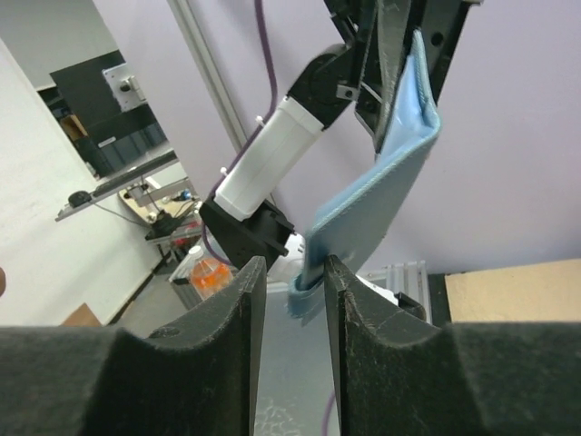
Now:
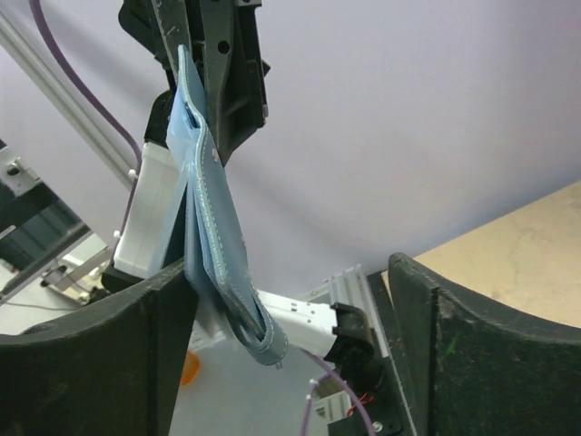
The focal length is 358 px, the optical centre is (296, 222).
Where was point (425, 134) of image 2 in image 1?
[540, 149]
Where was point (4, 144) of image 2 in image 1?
[122, 61]
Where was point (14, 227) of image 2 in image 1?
[114, 139]
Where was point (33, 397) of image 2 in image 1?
on the gripper
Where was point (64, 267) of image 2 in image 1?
[146, 186]
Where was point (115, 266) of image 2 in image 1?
[215, 200]
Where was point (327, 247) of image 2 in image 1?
[397, 235]
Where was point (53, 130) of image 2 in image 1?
[169, 57]
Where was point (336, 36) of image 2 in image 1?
[478, 22]
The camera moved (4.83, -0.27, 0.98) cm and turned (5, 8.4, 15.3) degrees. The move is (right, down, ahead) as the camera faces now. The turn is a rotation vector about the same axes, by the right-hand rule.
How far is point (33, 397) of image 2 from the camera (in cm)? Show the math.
Match in image 1: it moves with the camera, so can't triangulate
Depth by eye ≈ 5.7 cm
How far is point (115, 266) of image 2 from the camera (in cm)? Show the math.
Match in image 1: (215, 200)
Lens distortion: small
Without the rotation = (215, 200) rotated by (-5, -8.4, -15.3) degrees = (159, 261)
Parallax in x = 159 - 115 = 44 px
Pixels from centre = 159 - 296 = -137 px
Depth = (focal length * move right - pixels from centre * move ahead) / parallax = (358 * 4.83 - (-137) * 0.98) / 44 = (1729.14 - (-134.26)) / 44 = 1863.4 / 44 = 42.4 cm
